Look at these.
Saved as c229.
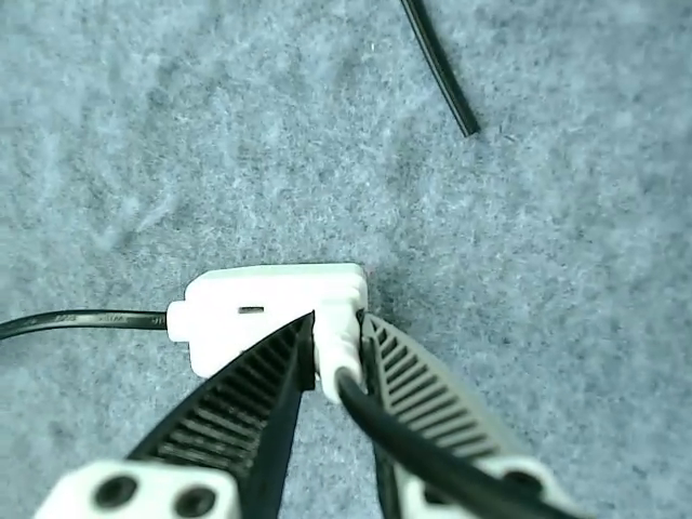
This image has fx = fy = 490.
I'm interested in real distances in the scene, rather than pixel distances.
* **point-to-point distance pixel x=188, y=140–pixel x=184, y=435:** 7.1 centimeters
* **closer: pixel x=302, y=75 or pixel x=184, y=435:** pixel x=184, y=435
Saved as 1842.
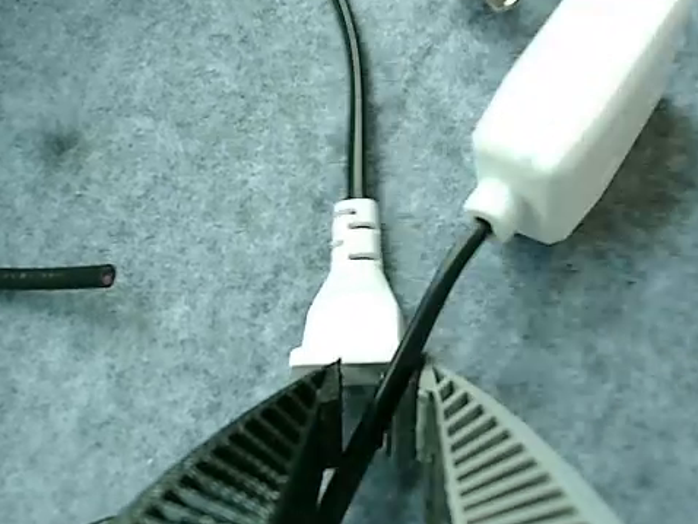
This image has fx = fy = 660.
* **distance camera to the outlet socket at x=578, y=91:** 11.2 centimeters
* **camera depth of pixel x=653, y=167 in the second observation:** 13.4 centimeters
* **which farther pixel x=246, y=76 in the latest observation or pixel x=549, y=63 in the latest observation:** pixel x=246, y=76 in the latest observation
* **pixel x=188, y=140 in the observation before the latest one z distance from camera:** 12.2 centimeters
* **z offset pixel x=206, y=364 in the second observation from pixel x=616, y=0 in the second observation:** 2.3 centimeters
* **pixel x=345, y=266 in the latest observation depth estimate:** 12.9 centimeters
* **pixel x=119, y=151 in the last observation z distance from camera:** 16.5 centimeters
